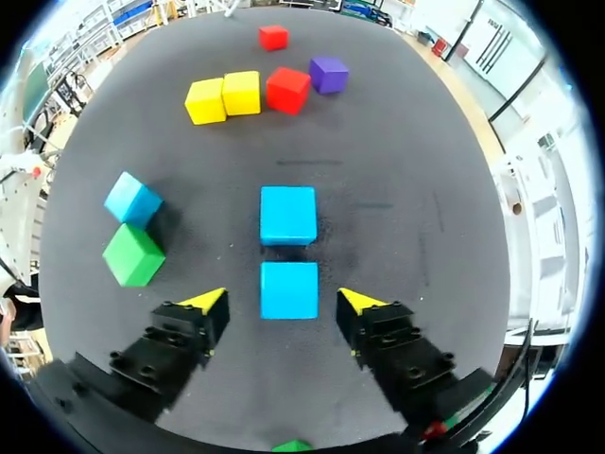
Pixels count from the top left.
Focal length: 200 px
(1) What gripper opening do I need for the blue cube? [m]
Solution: 0.030 m
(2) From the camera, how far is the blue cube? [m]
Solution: 0.098 m
